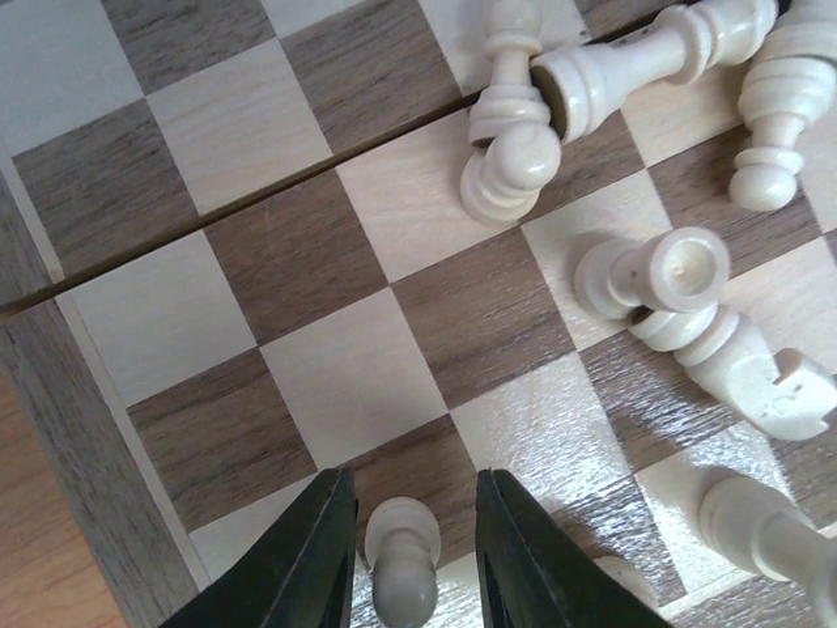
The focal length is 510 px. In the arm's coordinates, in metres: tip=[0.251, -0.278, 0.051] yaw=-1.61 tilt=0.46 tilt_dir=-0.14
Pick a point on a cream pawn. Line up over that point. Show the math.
Cream pawn: at (791, 79)
Going straight down, the gripper lands at: (414, 478)
Offset right in the picture ≈ 0.072 m
Offset up in the picture ≈ 0.080 m
Picture right, in the arm's axes = (cos(yaw), sin(yaw)) = (cos(-1.61), sin(-1.61)) = (-0.039, -0.999)
Picture up, in the arm's axes = (-sin(yaw), cos(yaw)) = (0.999, -0.039)
Move = offset right · picture right + offset up · picture up = 0.072 · (-0.039, -0.999) + 0.080 · (0.999, -0.039) = (0.077, -0.075) m
New position = tip + move = (0.251, -0.278) + (0.077, -0.075) = (0.328, -0.353) m
Distance to move = √(0.077² + (-0.075)²) = 0.107 m
Lined up already (within 0.02 m)? 0.107 ≥ 0.02, so no
